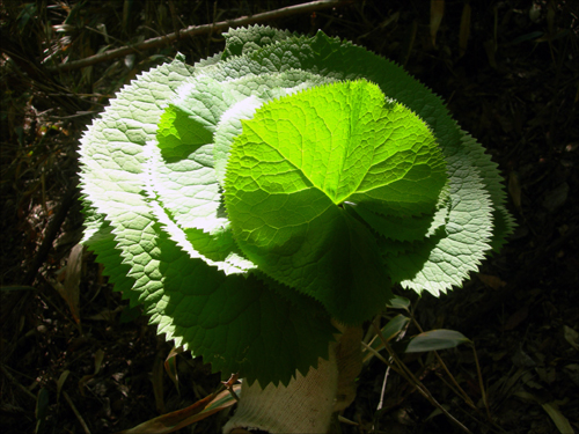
the camera and the rosette of leaves more than 10 in apart? Answer: yes
How much is the distance from the rosette of leaves @ 281,196 to the point at 127,210? Answer: approximately 4.9 in
Is the point at 127,210 more distant from the camera than 31 in? Answer: no
